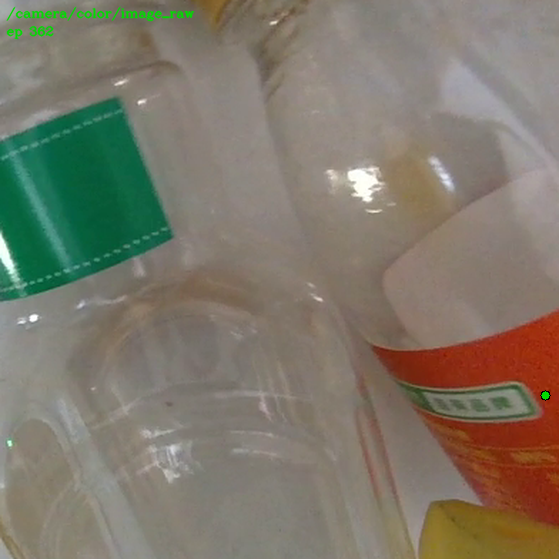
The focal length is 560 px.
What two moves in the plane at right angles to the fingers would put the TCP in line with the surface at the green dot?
right 4.4 cm; up 3.1 cm
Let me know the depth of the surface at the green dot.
about 7.3 cm
